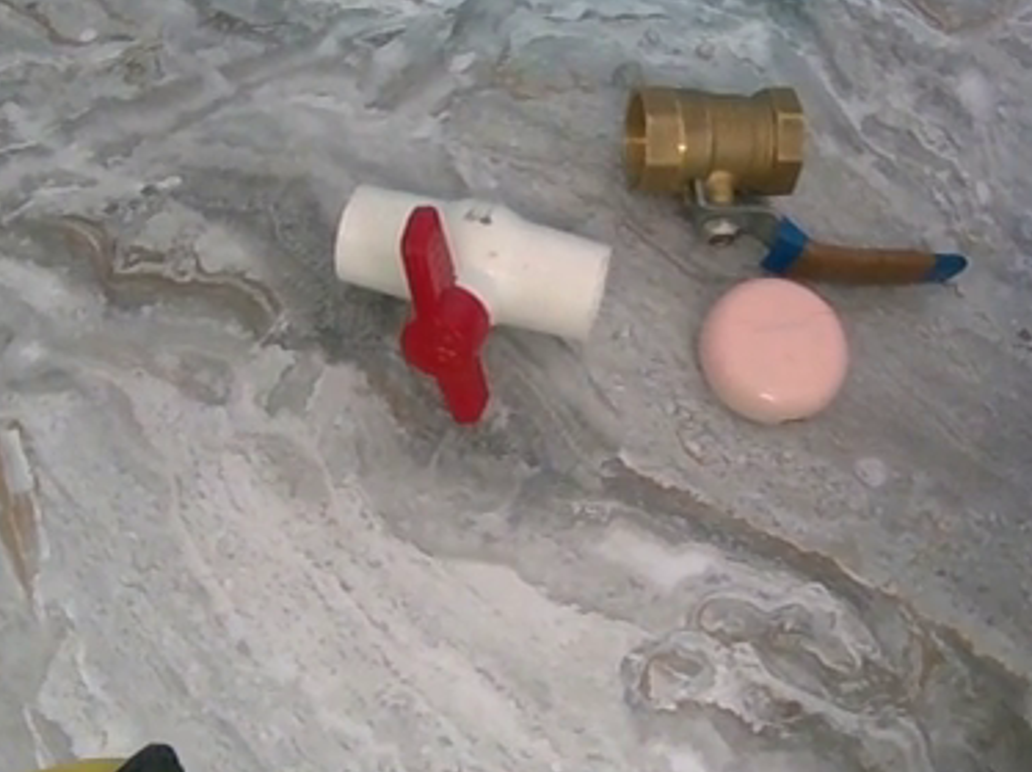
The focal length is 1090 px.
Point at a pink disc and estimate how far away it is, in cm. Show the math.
Location: (774, 348)
Edges: (699, 350), (848, 350)
Size in pixels = 848 − 699 = 149 px
Actual size ≈ 4.9 cm
Distance from the camera = focal length × actual size / size in pixels = 1090 × 4.9 / 149 = 35.8 cm
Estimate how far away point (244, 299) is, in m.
0.34
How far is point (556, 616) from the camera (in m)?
0.33
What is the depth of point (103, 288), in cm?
33.3
